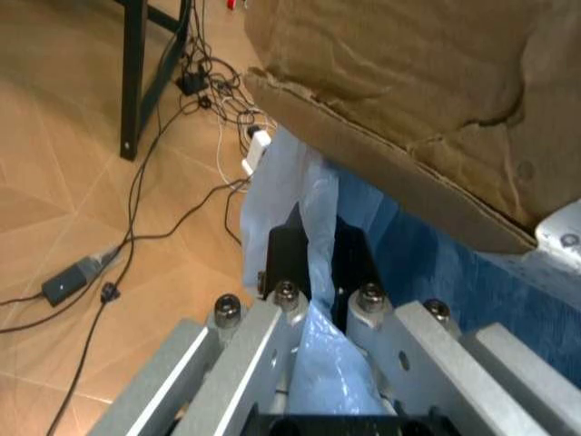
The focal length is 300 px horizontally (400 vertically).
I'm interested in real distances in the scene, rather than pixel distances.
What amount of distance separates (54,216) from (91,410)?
500 mm

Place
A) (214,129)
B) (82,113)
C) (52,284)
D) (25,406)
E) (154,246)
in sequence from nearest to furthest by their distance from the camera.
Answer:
1. (25,406)
2. (52,284)
3. (154,246)
4. (82,113)
5. (214,129)

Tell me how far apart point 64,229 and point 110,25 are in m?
1.035

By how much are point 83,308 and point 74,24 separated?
1197 mm

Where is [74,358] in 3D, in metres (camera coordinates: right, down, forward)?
(-0.596, 0.285, 0.806)

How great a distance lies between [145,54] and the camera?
1.560m

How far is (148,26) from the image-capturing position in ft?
5.550

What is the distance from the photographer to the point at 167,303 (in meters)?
0.980

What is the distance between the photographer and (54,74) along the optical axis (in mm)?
1248

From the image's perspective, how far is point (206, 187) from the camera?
1.296 meters

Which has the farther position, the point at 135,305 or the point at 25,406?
the point at 135,305

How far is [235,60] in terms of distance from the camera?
6.345 ft

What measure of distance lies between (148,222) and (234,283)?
364 millimetres

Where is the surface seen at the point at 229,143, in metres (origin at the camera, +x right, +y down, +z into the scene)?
(-0.312, -0.296, 1.502)

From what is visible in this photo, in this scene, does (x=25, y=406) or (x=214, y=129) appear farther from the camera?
(x=214, y=129)

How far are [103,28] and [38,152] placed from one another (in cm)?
74.8

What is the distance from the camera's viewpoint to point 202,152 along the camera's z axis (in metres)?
1.389

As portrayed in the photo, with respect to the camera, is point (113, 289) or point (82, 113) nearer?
point (113, 289)

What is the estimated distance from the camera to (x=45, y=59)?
1270 millimetres

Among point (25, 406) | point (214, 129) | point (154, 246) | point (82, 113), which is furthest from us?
point (214, 129)

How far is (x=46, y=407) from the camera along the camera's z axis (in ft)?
2.417

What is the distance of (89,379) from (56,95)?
0.914 m

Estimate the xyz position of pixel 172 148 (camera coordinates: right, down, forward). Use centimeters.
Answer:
(-53.0, -24.3, 132.2)
